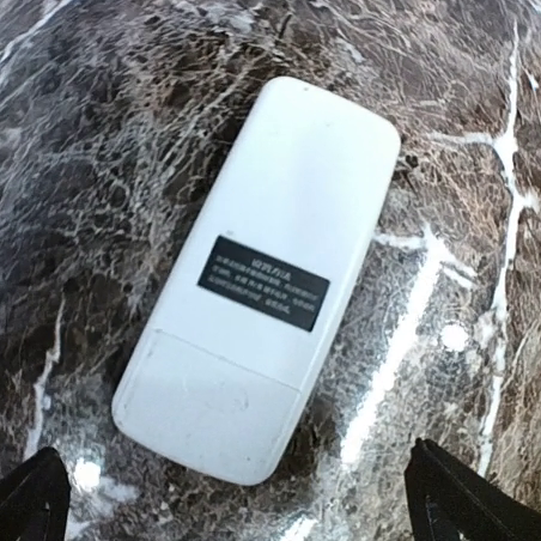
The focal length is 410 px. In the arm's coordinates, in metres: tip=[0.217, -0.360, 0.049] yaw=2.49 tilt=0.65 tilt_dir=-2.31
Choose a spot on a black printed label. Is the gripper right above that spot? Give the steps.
Black printed label: at (256, 280)
Spot straight below the gripper: (234, 454)
Error right in the image ≈ 0.008 m
Error up in the image ≈ 0.051 m
Image right, in the arm's axes = (cos(yaw), sin(yaw)) = (cos(2.49), sin(2.49)) = (-0.795, 0.606)
Image up, in the arm's axes = (-sin(yaw), cos(yaw)) = (-0.606, -0.795)
Move = error right × image right + error up × image up = 0.008 × (-0.795, 0.606) + 0.051 × (-0.606, -0.795) = (-0.037, -0.036) m
Target = tip + move = (0.217, -0.360) + (-0.037, -0.036) = (0.180, -0.396) m
Length of the move = √((-0.037)² + (-0.036)²) = 0.052 m
Lined up (within 0.02 m)? 0.052 ≥ 0.02, so no
